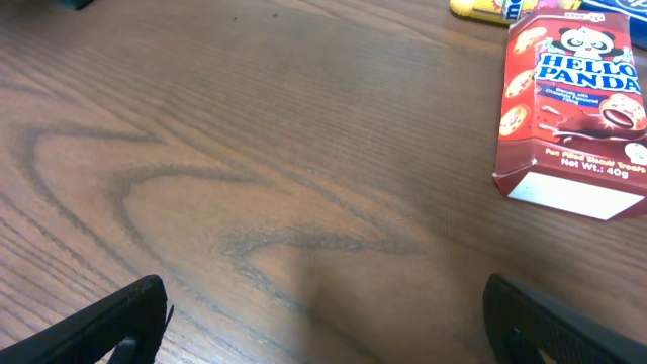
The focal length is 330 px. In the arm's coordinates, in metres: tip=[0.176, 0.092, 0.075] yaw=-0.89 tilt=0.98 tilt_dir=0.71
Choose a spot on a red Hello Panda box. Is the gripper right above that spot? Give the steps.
Red Hello Panda box: pixel (571, 151)
Going straight down, the gripper lands at: (328, 337)
Offset right in the image ≈ 0.130 m
Offset up in the image ≈ 0.085 m
Image right, in the arm's axes = (cos(yaw), sin(yaw)) = (cos(-0.89), sin(-0.89)) = (0.629, -0.777)
Image up, in the arm's axes = (-sin(yaw), cos(yaw)) = (0.777, 0.629)
Move = offset right × image right + offset up × image up = 0.130 × (0.629, -0.777) + 0.085 × (0.777, 0.629) = (0.148, -0.048) m
New position = tip + move = (0.176, 0.092) + (0.148, -0.048) = (0.324, 0.044) m
Distance to move = √(0.148² + (-0.048)²) = 0.156 m
Lined up (within 0.02 m)? 0.156 ≥ 0.02, so no
